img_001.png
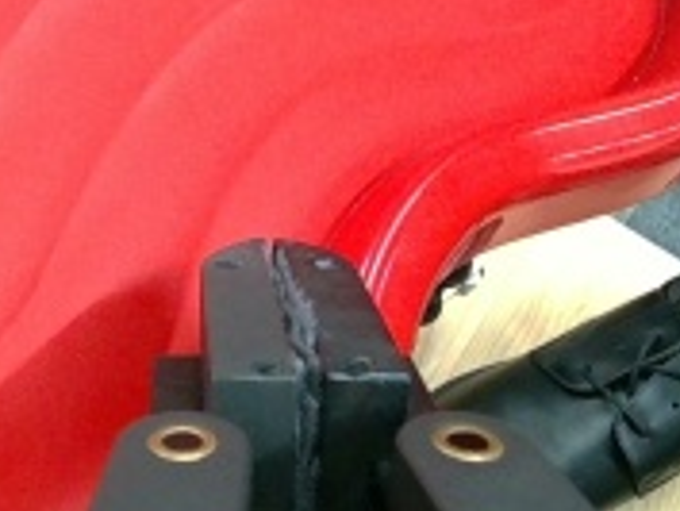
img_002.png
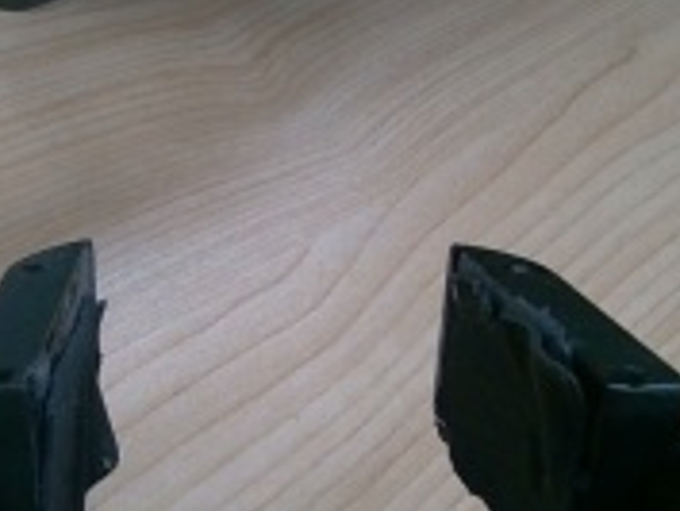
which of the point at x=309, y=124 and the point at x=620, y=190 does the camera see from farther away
The point at x=620, y=190
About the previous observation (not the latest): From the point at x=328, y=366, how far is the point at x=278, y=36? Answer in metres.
0.086 m
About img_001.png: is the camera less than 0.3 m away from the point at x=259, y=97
Yes
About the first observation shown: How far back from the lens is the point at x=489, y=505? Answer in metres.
0.068 m
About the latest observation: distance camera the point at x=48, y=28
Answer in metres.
0.190 m
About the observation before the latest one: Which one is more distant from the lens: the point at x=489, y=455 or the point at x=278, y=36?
The point at x=278, y=36
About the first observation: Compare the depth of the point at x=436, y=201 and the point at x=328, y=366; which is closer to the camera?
The point at x=328, y=366
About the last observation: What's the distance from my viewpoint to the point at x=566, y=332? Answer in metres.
0.084 m
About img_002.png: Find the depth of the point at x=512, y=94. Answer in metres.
0.261 m
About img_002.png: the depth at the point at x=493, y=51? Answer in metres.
0.265 m
